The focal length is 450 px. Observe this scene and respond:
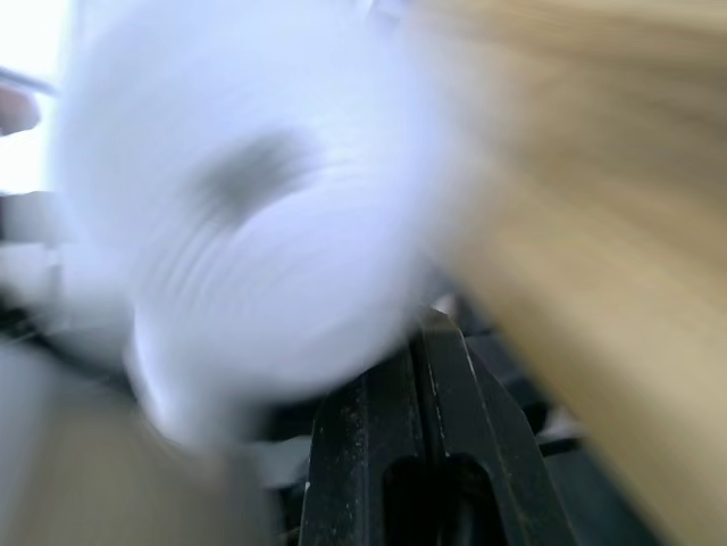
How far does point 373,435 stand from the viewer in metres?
0.059

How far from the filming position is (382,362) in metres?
0.069

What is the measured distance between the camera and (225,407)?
0.066 m

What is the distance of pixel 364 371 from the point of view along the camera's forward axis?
67mm

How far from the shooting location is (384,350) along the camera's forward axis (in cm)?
6.8

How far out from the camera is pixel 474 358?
2.77 inches

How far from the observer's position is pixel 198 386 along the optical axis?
65 millimetres

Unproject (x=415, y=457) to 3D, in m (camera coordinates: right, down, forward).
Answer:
(0.007, 0.024, 0.058)

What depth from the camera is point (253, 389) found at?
0.209 ft

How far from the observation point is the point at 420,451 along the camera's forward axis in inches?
2.30
